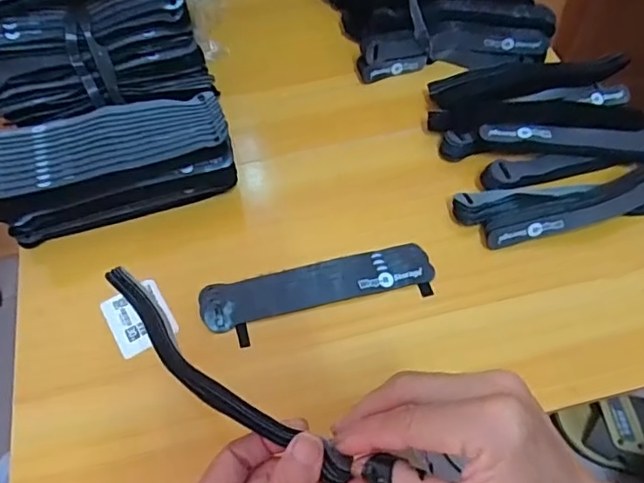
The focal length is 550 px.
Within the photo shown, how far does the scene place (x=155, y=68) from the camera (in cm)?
53.9

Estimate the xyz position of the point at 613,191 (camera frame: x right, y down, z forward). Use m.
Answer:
(0.263, -0.045, 0.503)

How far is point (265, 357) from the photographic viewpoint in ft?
1.453

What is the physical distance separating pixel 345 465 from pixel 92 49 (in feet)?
1.460

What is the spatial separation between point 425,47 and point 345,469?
1.588 feet

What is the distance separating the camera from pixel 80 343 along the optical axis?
17.58 inches

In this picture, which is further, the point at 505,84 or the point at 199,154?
the point at 505,84

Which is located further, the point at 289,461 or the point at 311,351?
the point at 311,351

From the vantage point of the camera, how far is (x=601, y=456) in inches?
33.94

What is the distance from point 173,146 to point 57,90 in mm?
148

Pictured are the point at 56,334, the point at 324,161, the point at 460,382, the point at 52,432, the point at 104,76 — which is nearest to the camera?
the point at 460,382

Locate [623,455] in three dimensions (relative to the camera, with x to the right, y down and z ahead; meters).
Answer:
(0.455, 0.324, 0.842)

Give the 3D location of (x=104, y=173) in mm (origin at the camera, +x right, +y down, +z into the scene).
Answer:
(-189, -59, 467)

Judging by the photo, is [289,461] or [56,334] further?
[56,334]

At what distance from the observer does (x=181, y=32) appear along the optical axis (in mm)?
533

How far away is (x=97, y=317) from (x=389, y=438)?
1.034ft

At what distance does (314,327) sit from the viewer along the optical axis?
461 mm

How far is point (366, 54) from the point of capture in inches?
23.33

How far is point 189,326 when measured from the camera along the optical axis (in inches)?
17.92

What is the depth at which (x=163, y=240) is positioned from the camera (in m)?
0.541

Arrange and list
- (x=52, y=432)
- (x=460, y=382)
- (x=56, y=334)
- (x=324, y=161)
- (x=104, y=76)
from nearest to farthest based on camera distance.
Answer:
(x=460, y=382)
(x=52, y=432)
(x=56, y=334)
(x=104, y=76)
(x=324, y=161)

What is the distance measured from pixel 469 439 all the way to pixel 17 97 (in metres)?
0.503

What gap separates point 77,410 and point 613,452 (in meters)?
0.795
